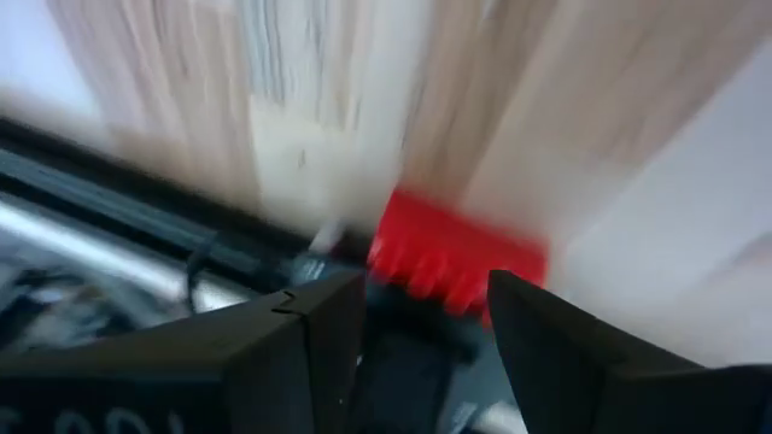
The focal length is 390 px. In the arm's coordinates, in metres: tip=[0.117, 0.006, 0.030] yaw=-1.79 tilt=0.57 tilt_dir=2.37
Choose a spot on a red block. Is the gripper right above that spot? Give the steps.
Red block: at (452, 256)
Going straight down, the gripper lands at: (460, 184)
Error right in the image ~ 0.004 m
Error up in the image ~ -0.017 m
Image right, in the arm's axes = (cos(yaw), sin(yaw)) = (cos(-1.79), sin(-1.79)) = (-0.217, -0.976)
Image up, in the arm's axes = (-sin(yaw), cos(yaw)) = (0.976, -0.217)
Move = error right * image right + error up * image up = 0.004 * (-0.217, -0.976) + (-0.017) * (0.976, -0.217) = (-0.017, 0.000) m
New position = tip + move = (0.117, 0.006) + (-0.017, 0.000) = (0.100, 0.006) m
Length of the move = sqrt((-0.017)**2 + 0.000**2) = 0.017 m
Lined up (within 0.02 m)? 0.017 < 0.02, so yes
